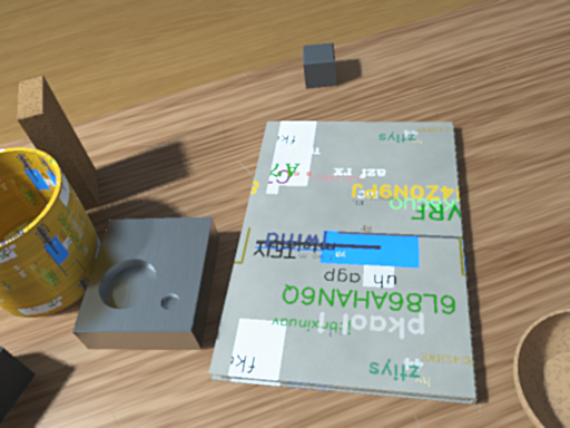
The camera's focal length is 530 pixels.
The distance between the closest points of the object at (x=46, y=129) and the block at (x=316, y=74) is 19.5 cm.
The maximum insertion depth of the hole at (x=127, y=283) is 0.8 cm.
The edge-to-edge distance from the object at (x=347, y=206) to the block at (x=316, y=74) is 5.3 cm.
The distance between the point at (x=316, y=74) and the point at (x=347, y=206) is 14.8 cm.
